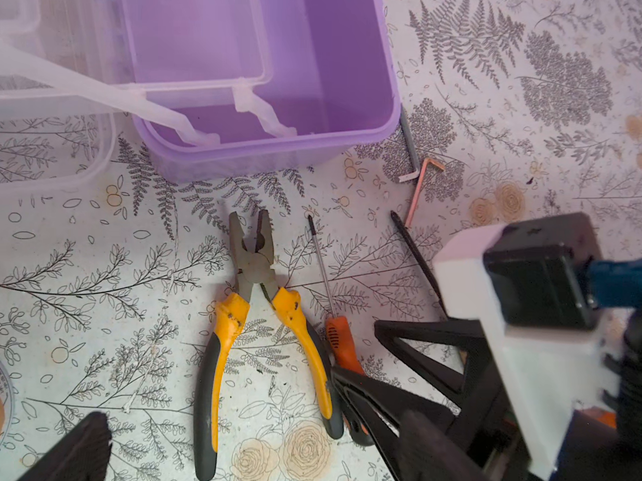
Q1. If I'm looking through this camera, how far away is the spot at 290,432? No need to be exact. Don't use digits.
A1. twenty-four centimetres

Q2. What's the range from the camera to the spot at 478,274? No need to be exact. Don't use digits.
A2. fourteen centimetres

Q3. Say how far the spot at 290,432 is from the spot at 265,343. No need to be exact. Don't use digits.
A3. six centimetres

